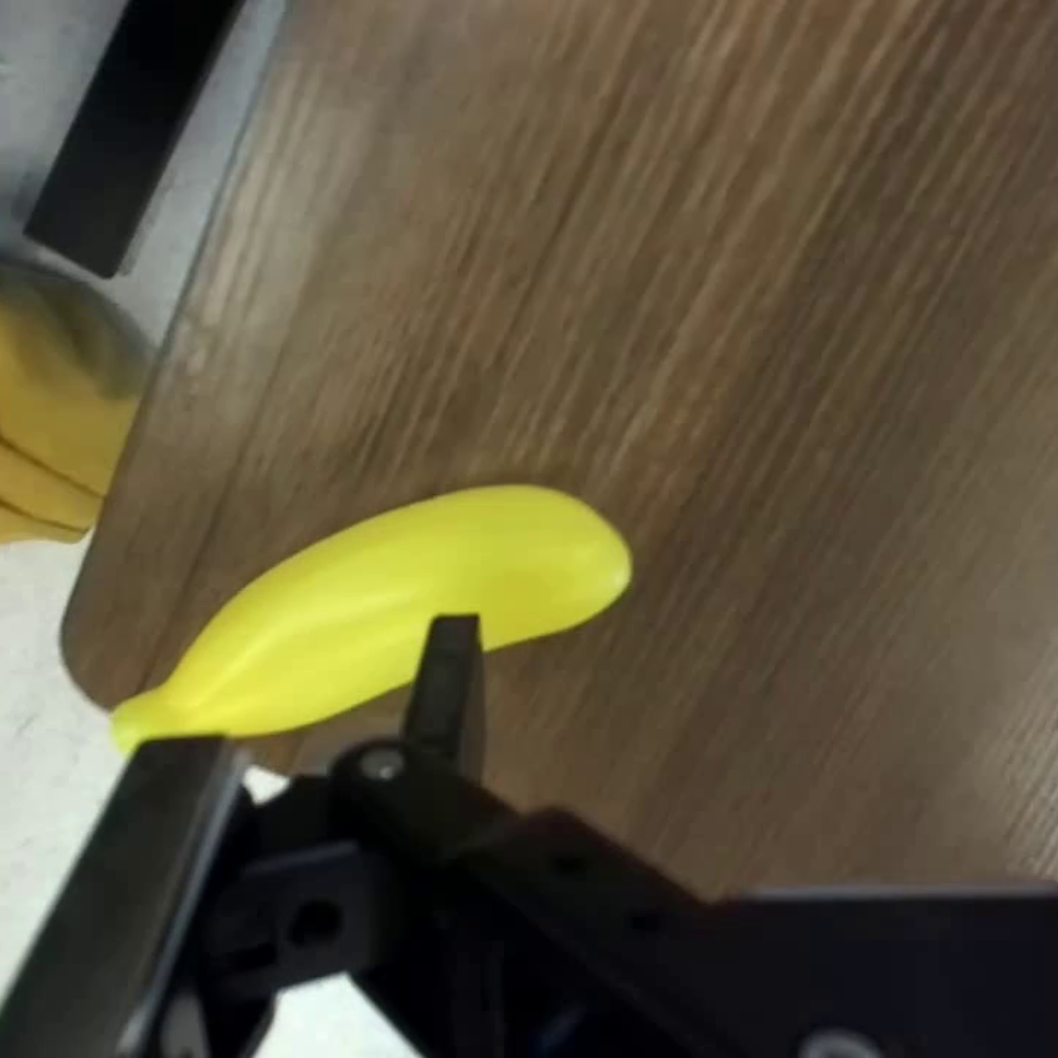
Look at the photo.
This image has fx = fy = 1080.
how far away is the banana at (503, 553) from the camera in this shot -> 19.9 centimeters
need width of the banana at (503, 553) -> 3.0 centimeters
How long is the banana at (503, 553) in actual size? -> 9.3 centimeters
